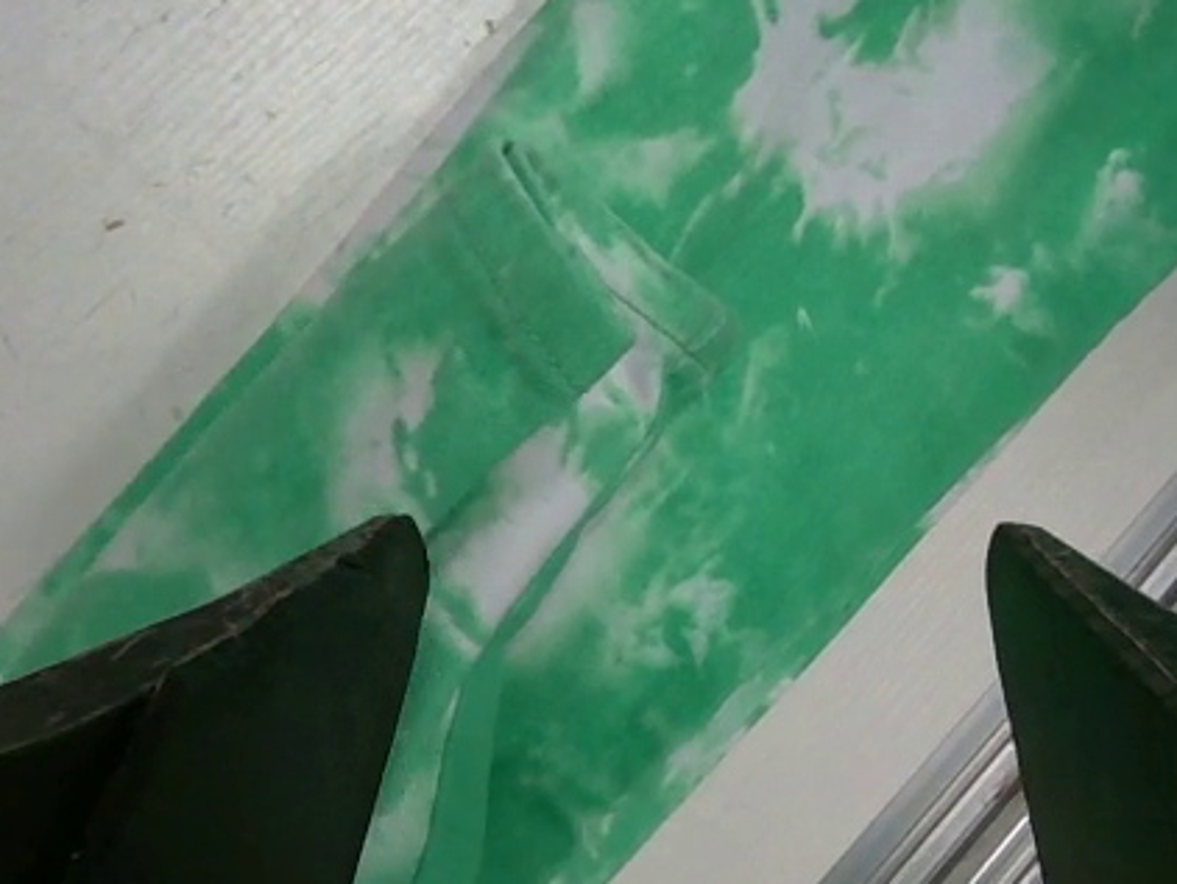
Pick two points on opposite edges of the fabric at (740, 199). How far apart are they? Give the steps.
Physical span: about 16.6 cm
Edge pixels: (543, 12), (996, 442)
Span in the image = sqrt((996 - 543)^2 + (442 - 12)^2) = 625 px
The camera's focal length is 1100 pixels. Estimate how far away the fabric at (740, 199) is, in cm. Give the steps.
Depth = focal length * physical span / span in the image = 1100 * 16.6 / 625 = 29.2 cm
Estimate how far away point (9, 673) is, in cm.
22.7
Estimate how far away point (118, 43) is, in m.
0.229
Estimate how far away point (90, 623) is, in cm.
21.0
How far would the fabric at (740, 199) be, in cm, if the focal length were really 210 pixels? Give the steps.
Depth = focal length * physical span / span in the image = 210 * 16.6 / 625 = 5.6 cm
